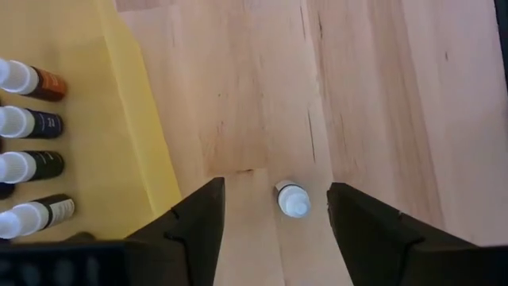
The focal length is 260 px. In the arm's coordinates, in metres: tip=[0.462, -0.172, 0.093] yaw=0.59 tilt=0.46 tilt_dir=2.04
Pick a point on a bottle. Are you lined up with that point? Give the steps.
Bottle: at (292, 199)
Going straight down, the gripper lands at: (264, 184)
Error right in the image ≈ 0.012 m
Error up in the image ≈ -0.007 m
Image right, in the arm's axes = (cos(yaw), sin(yaw)) = (cos(0.59), sin(0.59)) = (0.831, 0.556)
Image up, in the arm's axes = (-sin(yaw), cos(yaw)) = (-0.556, 0.831)
Move = error right × image right + error up × image up = 0.012 × (0.831, 0.556) + (-0.007) × (-0.556, 0.831) = (0.014, 0.001) m
Target = tip + move = (0.462, -0.172) + (0.014, 0.001) = (0.476, -0.171) m
Length of the move = √(0.014² + 0.001²) = 0.014 m
Lined up (within 0.02 m)? 0.014 < 0.02, so yes
